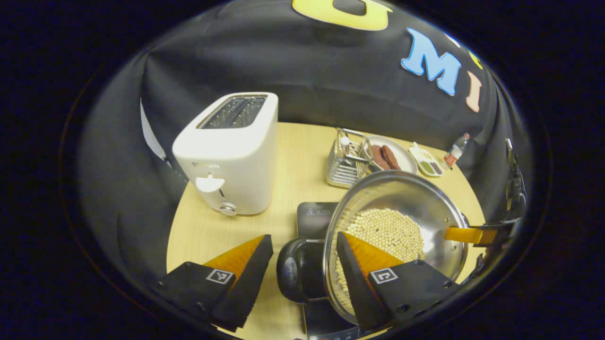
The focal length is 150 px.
**Question:** What distance separates point (325,145) from the camera?
**Answer:** about 46.0 cm

**Question:** Find out if point (210,192) is farther than 20 cm from the camera
**Answer:** no

**Question:** How far is the induction cooktop seen at (315,215) away from point (417,135)?
**Answer:** about 68.7 cm

